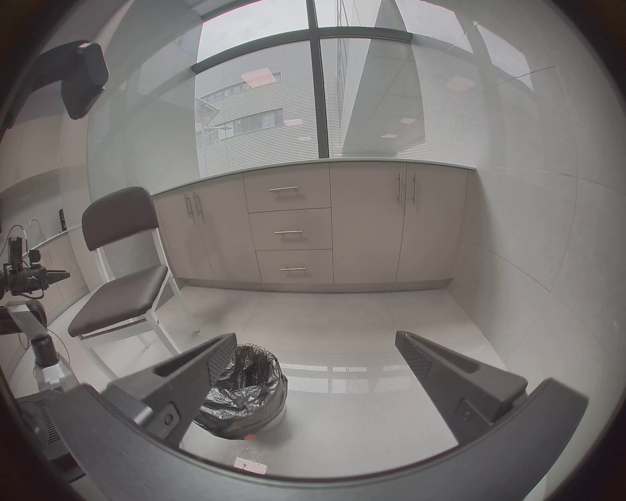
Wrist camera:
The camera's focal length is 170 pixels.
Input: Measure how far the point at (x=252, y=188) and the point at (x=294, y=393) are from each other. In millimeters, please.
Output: 950 millimeters.
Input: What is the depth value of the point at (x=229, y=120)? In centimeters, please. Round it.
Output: 116 centimeters.
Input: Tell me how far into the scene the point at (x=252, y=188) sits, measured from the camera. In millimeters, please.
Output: 826 millimeters.
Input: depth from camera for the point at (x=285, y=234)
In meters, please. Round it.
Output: 0.91 meters.
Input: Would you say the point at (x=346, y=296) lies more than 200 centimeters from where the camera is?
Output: No.
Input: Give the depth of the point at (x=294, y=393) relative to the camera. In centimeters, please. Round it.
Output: 51 centimeters.
